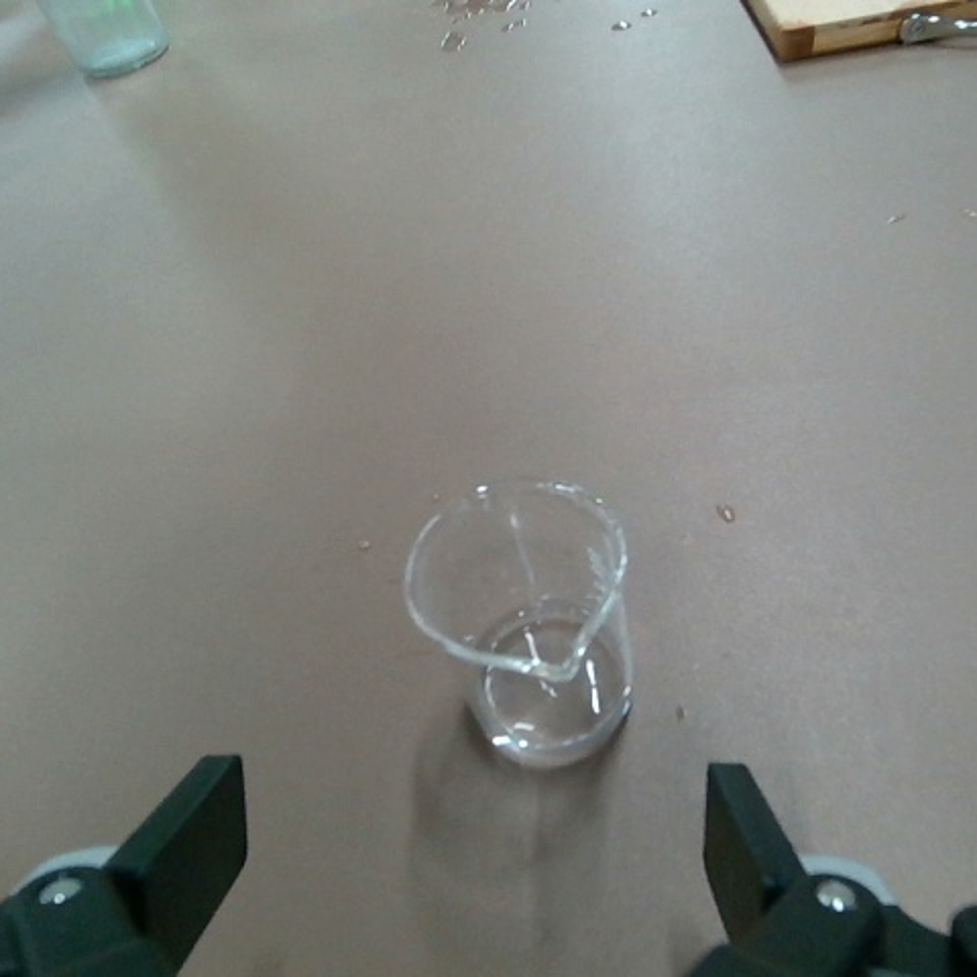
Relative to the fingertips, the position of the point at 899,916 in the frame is lower.
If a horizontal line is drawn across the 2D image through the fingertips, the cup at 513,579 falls above it.
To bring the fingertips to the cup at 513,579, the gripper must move 1 cm right, 2 cm up and 8 cm forward.
